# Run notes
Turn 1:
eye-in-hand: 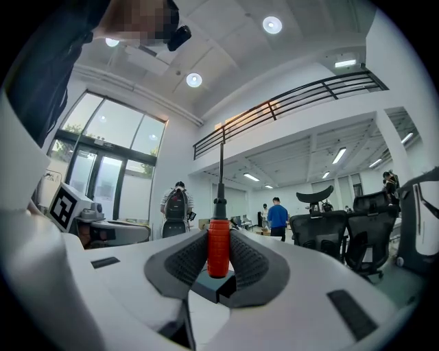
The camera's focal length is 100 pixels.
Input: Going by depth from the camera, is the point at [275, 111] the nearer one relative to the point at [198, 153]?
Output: Yes
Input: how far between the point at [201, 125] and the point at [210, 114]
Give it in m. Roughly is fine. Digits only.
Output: 0.7
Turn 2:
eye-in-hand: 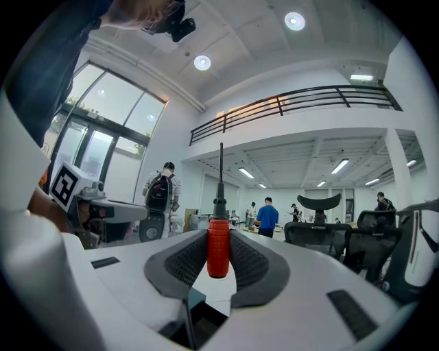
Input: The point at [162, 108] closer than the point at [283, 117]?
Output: No
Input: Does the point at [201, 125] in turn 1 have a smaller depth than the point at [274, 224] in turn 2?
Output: No
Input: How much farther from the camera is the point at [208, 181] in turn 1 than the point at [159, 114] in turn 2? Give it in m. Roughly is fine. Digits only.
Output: 1.4
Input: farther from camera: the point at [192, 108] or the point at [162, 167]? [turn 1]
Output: point at [192, 108]
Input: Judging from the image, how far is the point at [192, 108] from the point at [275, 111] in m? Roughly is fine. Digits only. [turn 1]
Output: 3.7
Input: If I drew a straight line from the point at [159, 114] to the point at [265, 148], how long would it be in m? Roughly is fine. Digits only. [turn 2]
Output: 3.5
